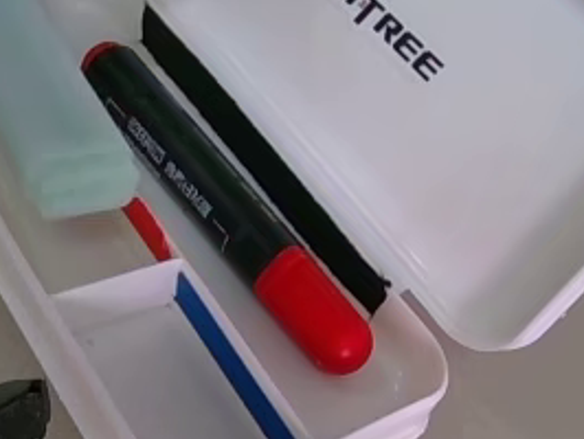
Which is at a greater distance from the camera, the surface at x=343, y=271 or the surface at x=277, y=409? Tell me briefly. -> The surface at x=343, y=271 sits farther back.
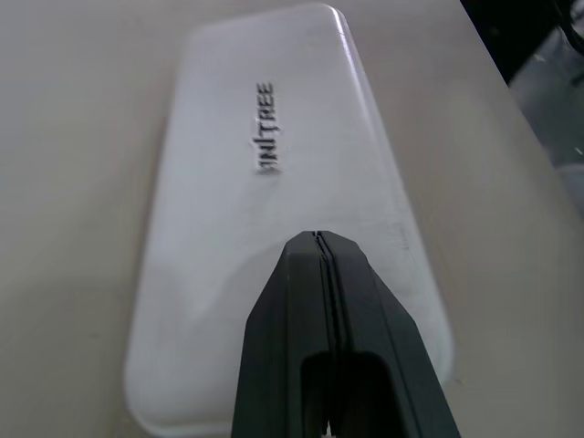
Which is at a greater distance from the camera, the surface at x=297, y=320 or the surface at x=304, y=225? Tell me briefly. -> The surface at x=304, y=225 sits farther back.
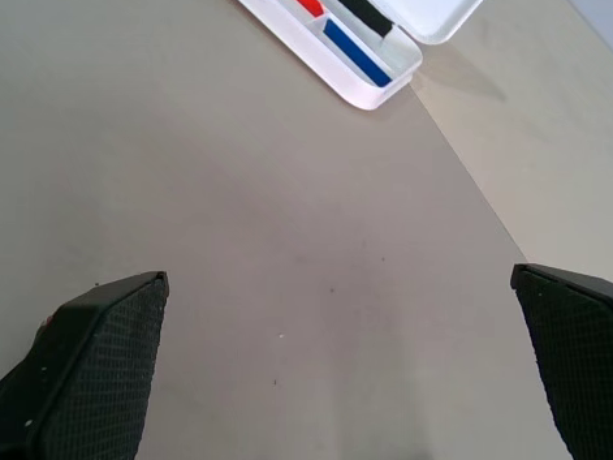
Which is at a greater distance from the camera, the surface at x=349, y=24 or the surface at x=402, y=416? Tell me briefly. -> The surface at x=349, y=24 sits farther back.
